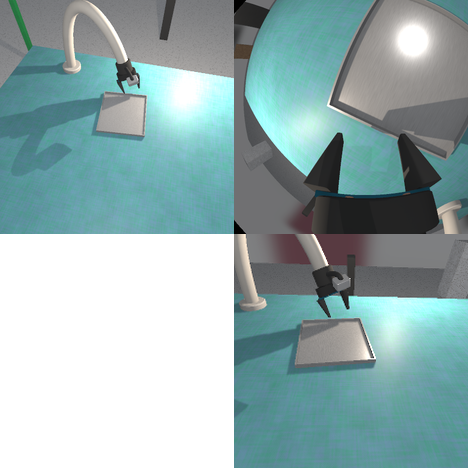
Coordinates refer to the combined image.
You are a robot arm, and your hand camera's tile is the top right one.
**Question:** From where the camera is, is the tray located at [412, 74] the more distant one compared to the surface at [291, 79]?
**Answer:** no

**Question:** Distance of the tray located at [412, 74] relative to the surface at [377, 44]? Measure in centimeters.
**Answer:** Somewhere around 5.8 cm.

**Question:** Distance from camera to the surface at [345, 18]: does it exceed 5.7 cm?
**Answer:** yes

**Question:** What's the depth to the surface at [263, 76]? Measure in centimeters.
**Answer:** Roughly 21.8 cm.

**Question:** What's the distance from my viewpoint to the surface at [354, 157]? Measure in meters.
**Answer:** Approximately 0.161 m.

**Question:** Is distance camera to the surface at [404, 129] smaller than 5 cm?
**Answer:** no

